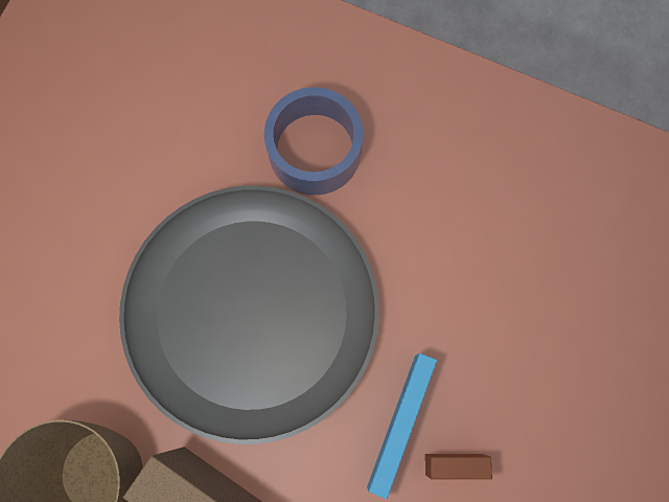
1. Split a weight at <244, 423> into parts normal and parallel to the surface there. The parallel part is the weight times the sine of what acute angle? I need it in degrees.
24
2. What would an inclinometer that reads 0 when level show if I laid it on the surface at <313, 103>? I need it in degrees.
90
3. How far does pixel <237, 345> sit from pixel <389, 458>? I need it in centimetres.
17.6
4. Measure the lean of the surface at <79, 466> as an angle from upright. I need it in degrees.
90
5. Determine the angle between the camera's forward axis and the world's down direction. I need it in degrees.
12
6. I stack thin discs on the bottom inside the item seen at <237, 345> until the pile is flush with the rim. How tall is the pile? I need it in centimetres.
2.0
